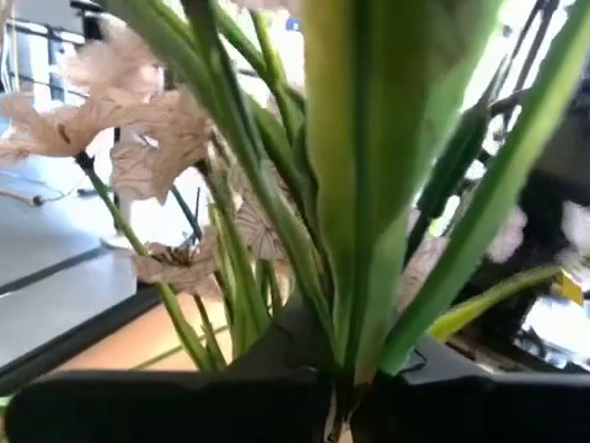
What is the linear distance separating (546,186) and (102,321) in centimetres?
43.5

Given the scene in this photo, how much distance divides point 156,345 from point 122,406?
1.444ft

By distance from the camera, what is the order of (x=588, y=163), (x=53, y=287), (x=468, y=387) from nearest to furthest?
(x=468, y=387)
(x=588, y=163)
(x=53, y=287)

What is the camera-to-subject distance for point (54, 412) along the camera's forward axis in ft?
0.123

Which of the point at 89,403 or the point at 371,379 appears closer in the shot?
the point at 89,403

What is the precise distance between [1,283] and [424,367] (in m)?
2.211

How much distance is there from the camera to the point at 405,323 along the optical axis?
7.4 cm

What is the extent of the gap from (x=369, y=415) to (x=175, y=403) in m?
0.043

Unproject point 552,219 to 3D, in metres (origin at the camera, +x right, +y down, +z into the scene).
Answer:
(0.169, -0.001, 0.262)

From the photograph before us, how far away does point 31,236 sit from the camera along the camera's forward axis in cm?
216.9

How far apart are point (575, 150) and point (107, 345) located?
1.477ft

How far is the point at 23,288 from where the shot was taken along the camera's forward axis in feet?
5.845

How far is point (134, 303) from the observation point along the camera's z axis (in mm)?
479

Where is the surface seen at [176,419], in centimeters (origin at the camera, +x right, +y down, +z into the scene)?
(-1.1, 1.9, 3.7)

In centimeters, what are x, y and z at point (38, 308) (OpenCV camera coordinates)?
(-110.9, 37.4, 168.7)

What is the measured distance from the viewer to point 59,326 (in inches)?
63.64

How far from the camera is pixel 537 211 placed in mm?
263

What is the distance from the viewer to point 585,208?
0.837 ft

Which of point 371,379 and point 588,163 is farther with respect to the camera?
point 588,163

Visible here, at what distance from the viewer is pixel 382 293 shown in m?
0.074

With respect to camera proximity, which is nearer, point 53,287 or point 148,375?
point 148,375

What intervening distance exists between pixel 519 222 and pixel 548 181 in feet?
0.105

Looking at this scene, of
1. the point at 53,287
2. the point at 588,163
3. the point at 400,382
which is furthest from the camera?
the point at 53,287
